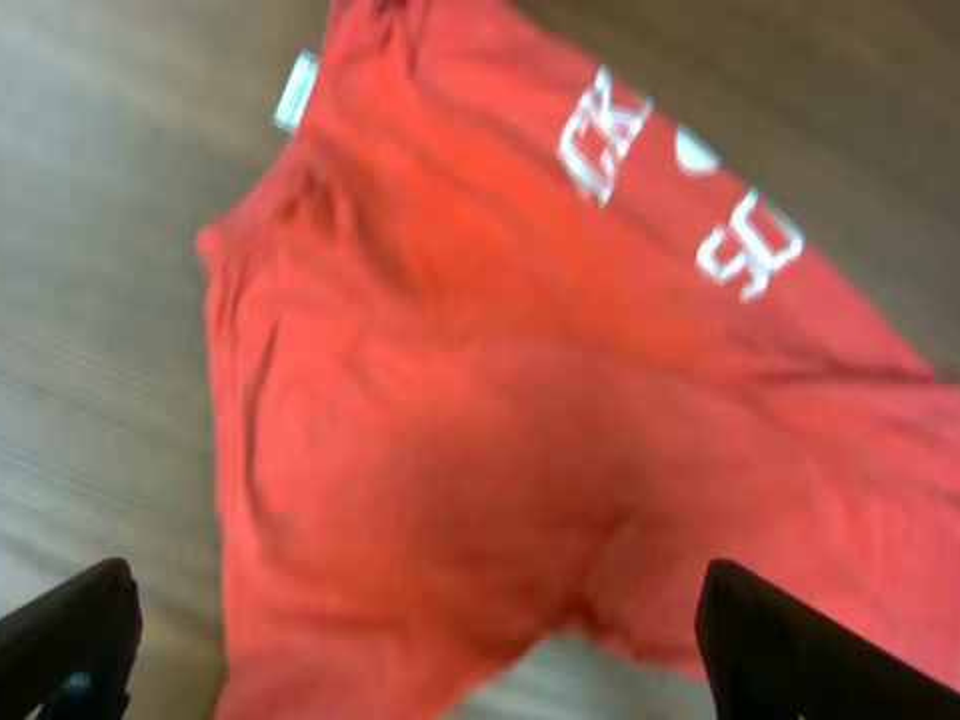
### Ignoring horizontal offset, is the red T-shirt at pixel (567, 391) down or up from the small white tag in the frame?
down

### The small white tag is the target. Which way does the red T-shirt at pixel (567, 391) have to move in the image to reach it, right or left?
left

